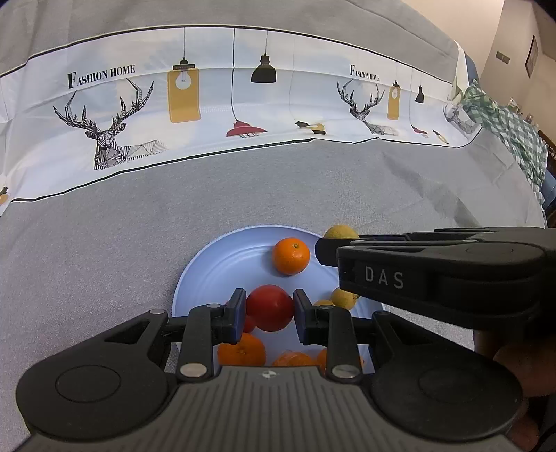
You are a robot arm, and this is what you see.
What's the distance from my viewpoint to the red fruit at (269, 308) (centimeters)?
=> Maybe 14.0 cm.
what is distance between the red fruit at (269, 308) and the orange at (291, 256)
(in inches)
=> My estimate is 5.0 in.
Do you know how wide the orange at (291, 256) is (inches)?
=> About 1.6 in, judging by the image.
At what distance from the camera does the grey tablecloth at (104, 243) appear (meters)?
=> I'd say 0.255 m.
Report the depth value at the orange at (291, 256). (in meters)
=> I'd estimate 0.263 m.
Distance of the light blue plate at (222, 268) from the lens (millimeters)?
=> Roughly 261 mm.
